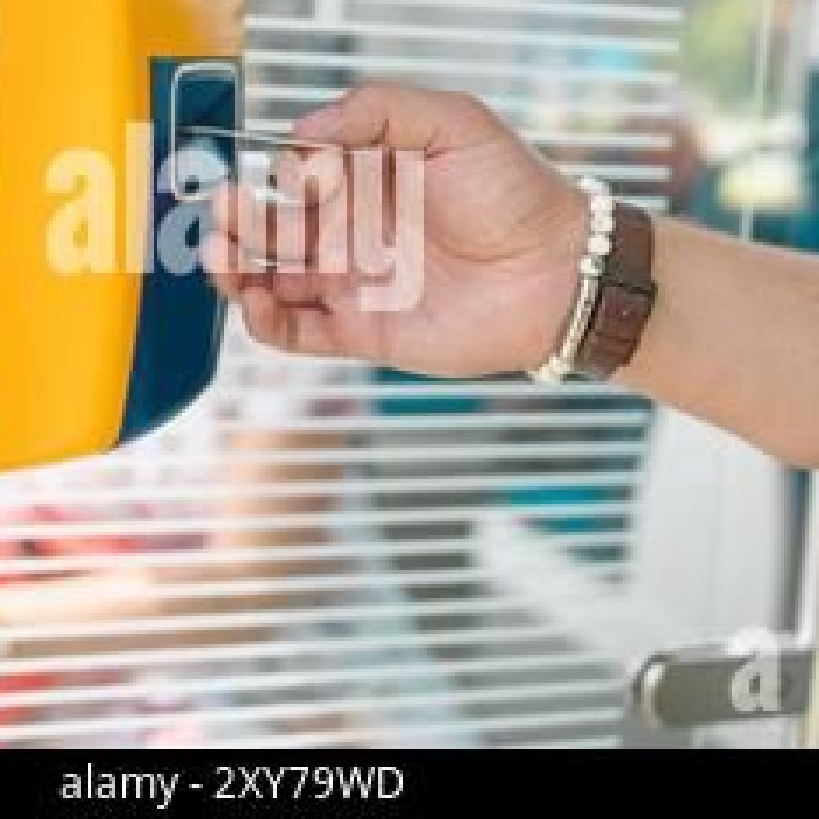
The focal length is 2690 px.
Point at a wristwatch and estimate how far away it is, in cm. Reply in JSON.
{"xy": [621, 299], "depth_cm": 83.7}
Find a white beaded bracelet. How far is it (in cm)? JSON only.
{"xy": [586, 285], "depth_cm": 83.8}
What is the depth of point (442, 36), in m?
1.114
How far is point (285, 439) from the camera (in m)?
1.114
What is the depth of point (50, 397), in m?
0.748
